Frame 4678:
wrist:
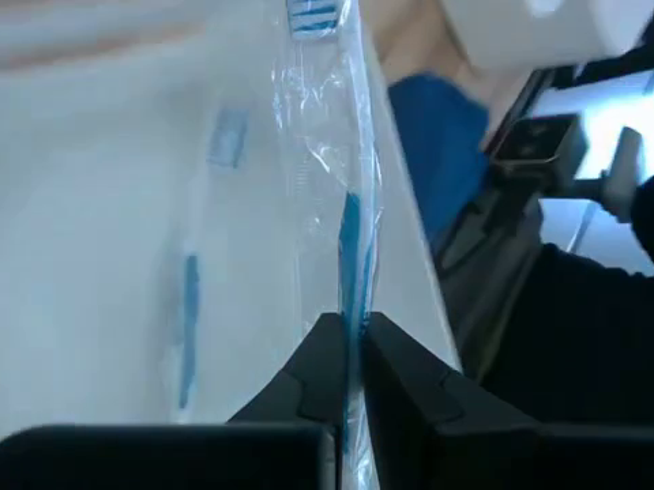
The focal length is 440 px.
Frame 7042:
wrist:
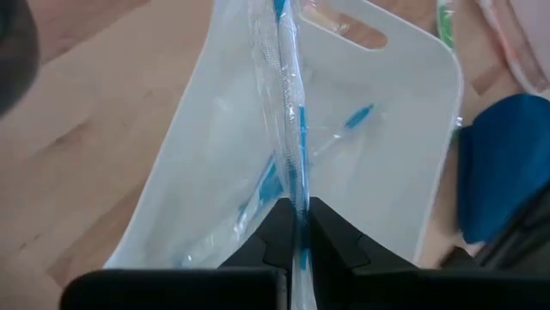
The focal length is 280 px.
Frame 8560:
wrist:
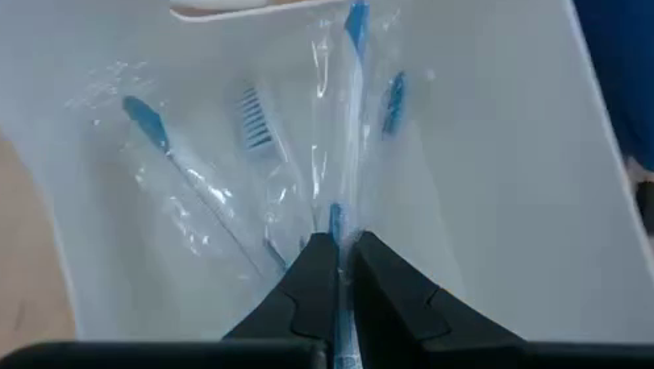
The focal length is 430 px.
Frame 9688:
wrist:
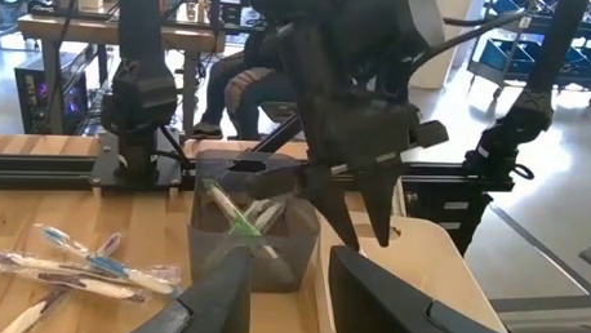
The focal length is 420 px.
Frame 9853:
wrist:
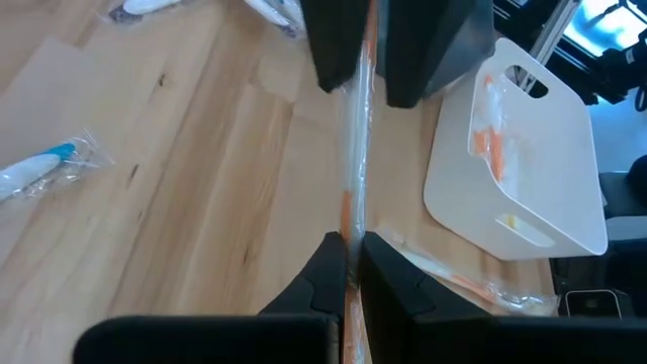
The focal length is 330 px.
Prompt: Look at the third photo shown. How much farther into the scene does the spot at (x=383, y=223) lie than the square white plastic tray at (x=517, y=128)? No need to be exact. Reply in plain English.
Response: Depth-wise, the spot at (x=383, y=223) exceeds the square white plastic tray at (x=517, y=128) by 30mm.

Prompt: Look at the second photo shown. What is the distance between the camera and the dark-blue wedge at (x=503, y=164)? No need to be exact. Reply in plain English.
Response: The z-distance from the camera to the dark-blue wedge at (x=503, y=164) is 218mm.

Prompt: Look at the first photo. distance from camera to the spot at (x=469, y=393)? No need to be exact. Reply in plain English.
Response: In camera coordinates, the spot at (x=469, y=393) has a depth of 67mm.

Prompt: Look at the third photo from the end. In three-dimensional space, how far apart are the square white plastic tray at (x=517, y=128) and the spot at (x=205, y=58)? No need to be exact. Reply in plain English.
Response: Taking depth into account, the square white plastic tray at (x=517, y=128) and the spot at (x=205, y=58) are 115mm apart.

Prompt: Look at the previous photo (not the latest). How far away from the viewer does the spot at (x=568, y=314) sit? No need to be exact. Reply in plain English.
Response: The spot at (x=568, y=314) sits 1737mm from the camera.

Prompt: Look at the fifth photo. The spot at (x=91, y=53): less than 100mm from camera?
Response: No

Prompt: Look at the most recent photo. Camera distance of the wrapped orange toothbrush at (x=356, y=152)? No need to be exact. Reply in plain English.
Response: The depth of the wrapped orange toothbrush at (x=356, y=152) is 102mm.

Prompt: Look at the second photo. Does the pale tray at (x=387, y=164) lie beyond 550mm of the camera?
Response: No

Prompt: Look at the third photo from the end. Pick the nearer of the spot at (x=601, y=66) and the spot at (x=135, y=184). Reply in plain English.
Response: In the depth comparison of the spot at (x=601, y=66) and the spot at (x=135, y=184), the closer one is the spot at (x=135, y=184).

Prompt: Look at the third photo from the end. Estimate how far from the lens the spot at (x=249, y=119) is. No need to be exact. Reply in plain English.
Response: The spot at (x=249, y=119) sits 164mm from the camera.

